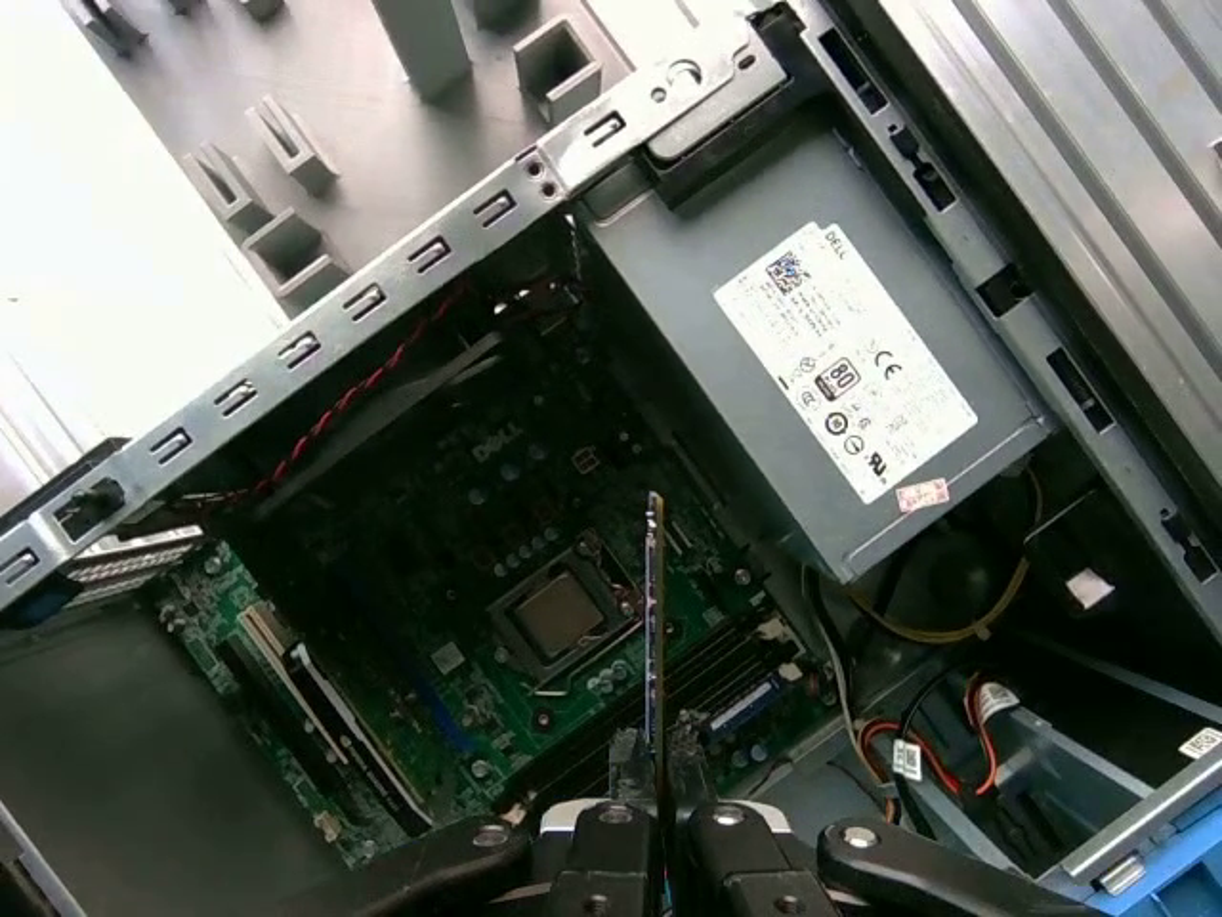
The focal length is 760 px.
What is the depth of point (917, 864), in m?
0.10
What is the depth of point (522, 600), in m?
0.36
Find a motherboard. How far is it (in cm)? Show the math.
Location: (426, 648)
Edges: (295, 793), (711, 504)
Size in pixels = √((711 − 295)² + (793 − 504)²) = 507 px
Physical size ≈ 24.5 cm
Depth = focal length × physical size / size in pixels = 760 × 24.5 / 507 = 36.7 cm
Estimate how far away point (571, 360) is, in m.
0.36
